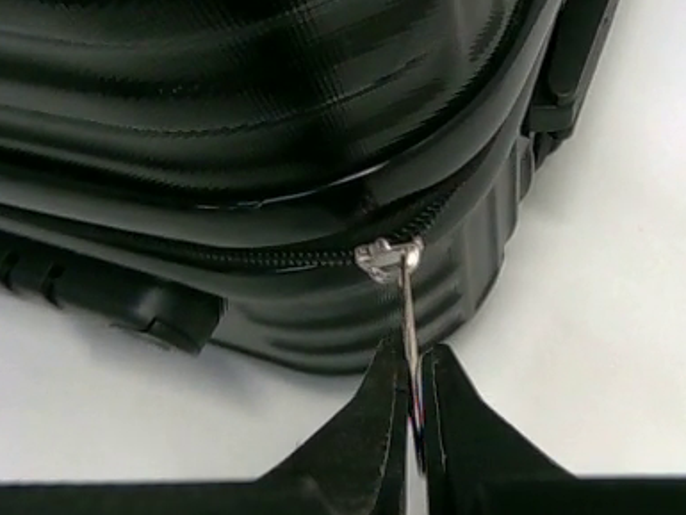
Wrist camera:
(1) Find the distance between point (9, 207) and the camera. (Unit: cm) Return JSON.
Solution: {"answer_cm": 20.2}
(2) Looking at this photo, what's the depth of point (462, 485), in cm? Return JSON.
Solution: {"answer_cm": 7.5}
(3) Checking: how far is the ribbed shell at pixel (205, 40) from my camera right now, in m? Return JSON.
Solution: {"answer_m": 0.115}
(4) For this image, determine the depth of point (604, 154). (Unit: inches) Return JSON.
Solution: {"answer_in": 11.0}
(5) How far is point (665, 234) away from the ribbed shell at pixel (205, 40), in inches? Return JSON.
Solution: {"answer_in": 7.9}
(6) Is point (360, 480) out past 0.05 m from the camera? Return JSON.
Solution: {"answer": true}
